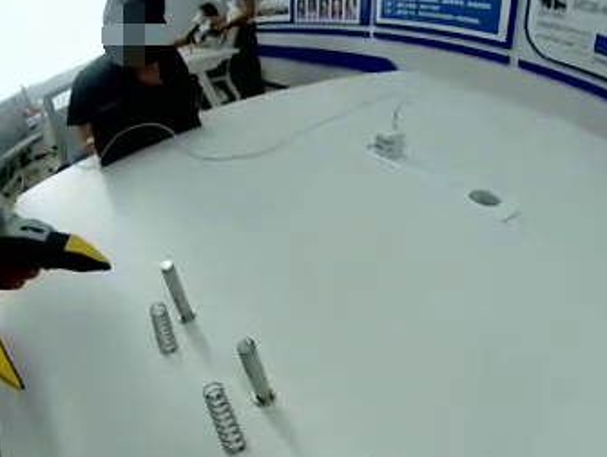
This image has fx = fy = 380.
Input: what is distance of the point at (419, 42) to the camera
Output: I'd say 242.3 centimetres.
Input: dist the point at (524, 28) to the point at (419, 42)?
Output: Estimated: 83.1 centimetres.
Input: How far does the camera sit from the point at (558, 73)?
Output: Roughly 165.8 centimetres from the viewpoint.
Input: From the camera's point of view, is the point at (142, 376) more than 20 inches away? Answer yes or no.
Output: no
